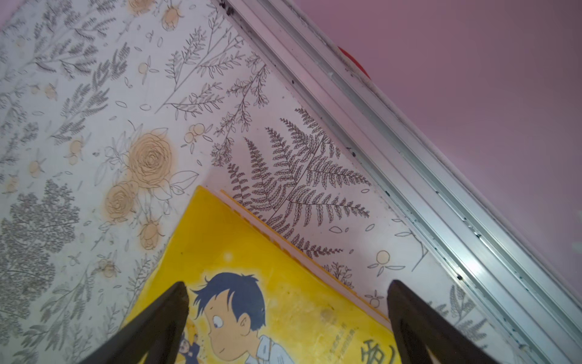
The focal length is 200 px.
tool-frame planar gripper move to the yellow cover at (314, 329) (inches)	right: 0.6 and down: 1.5
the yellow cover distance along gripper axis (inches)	0.3
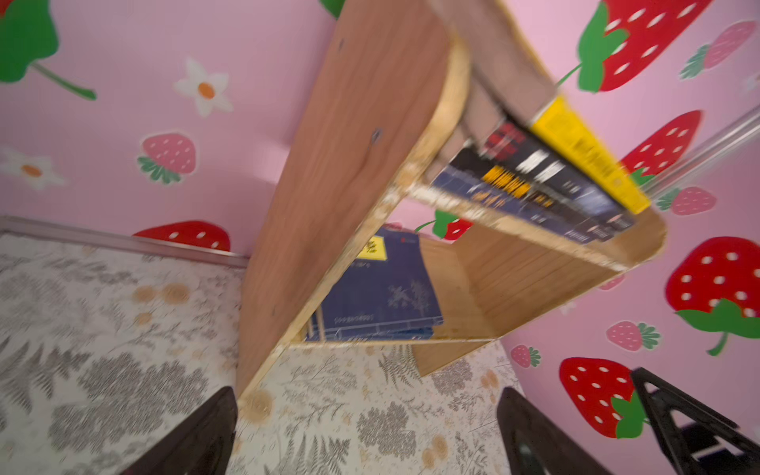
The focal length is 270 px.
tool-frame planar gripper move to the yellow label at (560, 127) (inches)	right: 3.2 and up: 3.1
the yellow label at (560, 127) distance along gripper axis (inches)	2.3
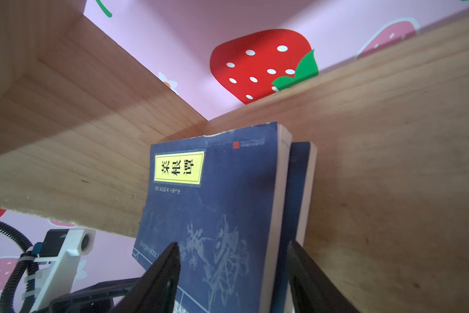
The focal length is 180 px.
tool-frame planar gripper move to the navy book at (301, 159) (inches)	right: 1.8 and up: 1.2
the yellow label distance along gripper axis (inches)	3.9
